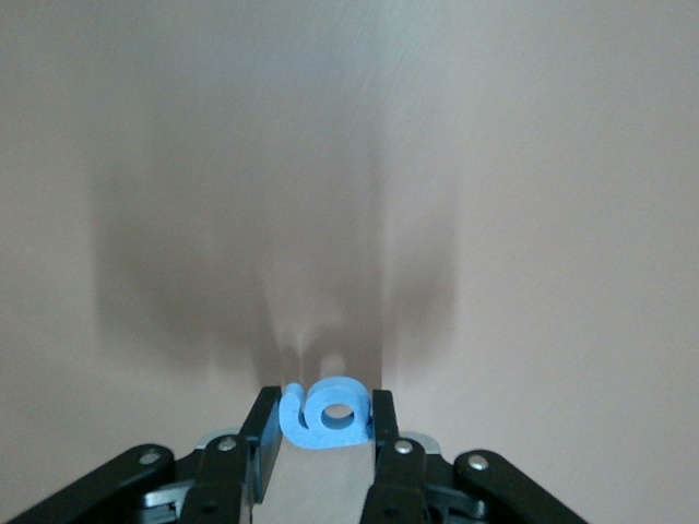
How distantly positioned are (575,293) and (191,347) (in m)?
0.16

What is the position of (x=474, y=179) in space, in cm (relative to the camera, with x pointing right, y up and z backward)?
(4.8, 3.4, -16.5)

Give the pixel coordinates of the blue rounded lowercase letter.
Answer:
[327, 415]

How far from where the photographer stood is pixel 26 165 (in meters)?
0.16

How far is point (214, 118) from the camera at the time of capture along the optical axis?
0.520ft

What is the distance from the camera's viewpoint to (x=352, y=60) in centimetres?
15.9

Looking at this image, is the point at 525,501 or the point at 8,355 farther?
the point at 8,355

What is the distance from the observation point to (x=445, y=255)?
16.8cm

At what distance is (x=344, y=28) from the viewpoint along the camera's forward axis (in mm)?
157

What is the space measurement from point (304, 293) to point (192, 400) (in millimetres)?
62

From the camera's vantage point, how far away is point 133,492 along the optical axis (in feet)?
0.33

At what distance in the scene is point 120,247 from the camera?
6.36 inches

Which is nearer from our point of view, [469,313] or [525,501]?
[525,501]

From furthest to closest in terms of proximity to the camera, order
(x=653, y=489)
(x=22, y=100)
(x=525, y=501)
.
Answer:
(x=653, y=489) > (x=22, y=100) > (x=525, y=501)

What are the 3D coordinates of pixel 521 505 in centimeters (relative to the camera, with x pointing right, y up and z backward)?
(3.7, -5.3, -9.3)

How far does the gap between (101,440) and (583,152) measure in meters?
0.23

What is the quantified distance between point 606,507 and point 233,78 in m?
0.23

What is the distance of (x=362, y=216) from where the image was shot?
16.5cm
